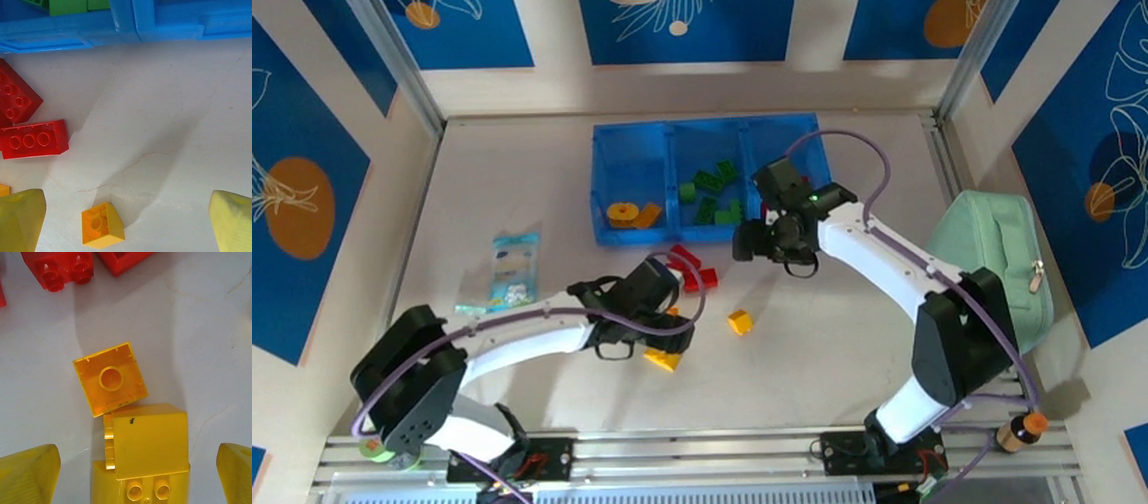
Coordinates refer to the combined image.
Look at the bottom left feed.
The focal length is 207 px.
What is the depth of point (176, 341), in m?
0.136
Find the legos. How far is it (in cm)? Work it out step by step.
Position in the image: (110, 386)
Edges: (83, 389), (139, 368)
Apparent size = sqrt((139 - 83)**2 + (389 - 368)**2) = 60 px
Real size ~ 3.1 cm
Distance = focal length * real size / apparent size = 207 * 3.1 / 60 = 10.7 cm
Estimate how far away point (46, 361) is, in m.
0.123
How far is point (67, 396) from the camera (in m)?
0.126
